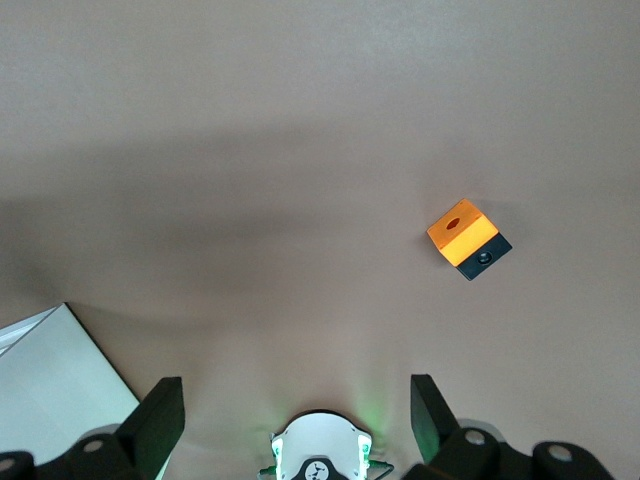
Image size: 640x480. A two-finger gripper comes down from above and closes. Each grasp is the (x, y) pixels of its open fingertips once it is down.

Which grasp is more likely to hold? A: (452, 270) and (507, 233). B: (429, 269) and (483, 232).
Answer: A

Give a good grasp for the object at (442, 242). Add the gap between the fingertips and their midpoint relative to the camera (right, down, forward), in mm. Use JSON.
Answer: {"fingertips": [[444, 262], [494, 217]], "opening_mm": 88, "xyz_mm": [198, -2, 522]}

